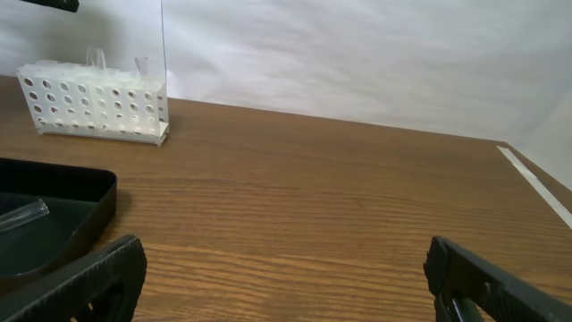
The translucent white perforated rack is approximately 10.3 cm in width.
